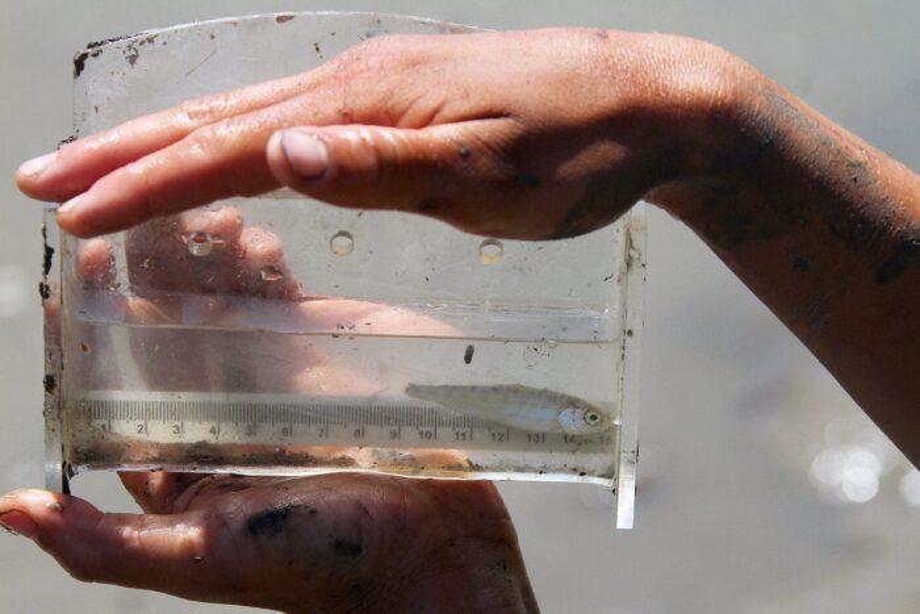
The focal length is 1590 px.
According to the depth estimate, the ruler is 44cm from the camera.
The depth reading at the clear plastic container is 44cm.
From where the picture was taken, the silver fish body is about 45cm away.
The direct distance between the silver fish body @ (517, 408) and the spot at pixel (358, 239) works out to 6cm.
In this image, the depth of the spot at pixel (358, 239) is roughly 44cm.
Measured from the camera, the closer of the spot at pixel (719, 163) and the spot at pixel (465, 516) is the spot at pixel (719, 163).
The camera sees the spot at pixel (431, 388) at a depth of 45cm.
